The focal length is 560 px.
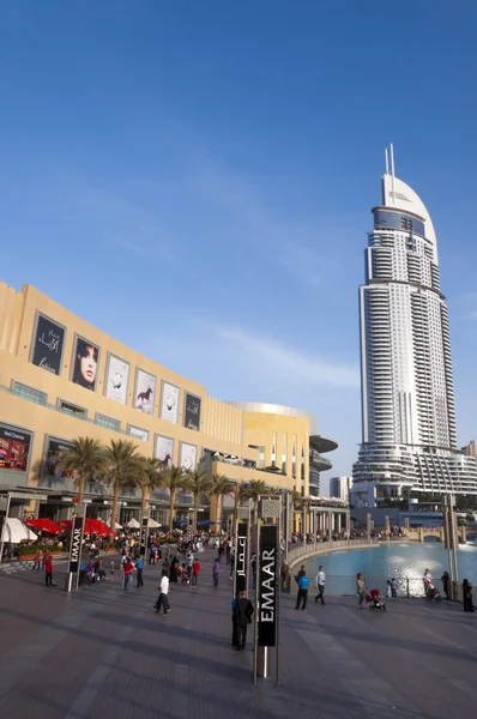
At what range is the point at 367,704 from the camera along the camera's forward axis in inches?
410

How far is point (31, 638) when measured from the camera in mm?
14656

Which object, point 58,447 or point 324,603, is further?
point 58,447

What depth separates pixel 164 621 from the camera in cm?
1820

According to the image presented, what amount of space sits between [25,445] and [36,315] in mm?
13600

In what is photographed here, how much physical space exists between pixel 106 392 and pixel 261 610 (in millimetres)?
57748

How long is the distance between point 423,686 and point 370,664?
1857mm

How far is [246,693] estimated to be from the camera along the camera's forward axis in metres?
10.8

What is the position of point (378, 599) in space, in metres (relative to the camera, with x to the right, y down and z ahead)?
(5.85, 10.06, 23.28)

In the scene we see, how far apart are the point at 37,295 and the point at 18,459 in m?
17.0

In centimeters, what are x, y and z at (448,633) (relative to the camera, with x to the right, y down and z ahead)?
(693, 902, 1831)

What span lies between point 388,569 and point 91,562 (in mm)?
43585

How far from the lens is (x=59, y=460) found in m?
51.3

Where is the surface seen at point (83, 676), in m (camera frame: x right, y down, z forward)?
(-3.18, 6.49, 11.38)

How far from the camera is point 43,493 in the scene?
48750 millimetres

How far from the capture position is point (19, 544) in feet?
120

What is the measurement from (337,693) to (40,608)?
40.9ft

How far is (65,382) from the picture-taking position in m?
57.3

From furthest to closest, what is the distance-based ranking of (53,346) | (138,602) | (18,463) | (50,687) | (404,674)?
(53,346)
(18,463)
(138,602)
(404,674)
(50,687)

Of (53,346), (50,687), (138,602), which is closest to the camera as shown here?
(50,687)

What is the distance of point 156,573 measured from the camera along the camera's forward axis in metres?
33.0

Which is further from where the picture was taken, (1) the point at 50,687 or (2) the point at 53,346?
(2) the point at 53,346

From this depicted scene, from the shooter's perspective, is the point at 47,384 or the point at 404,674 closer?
the point at 404,674
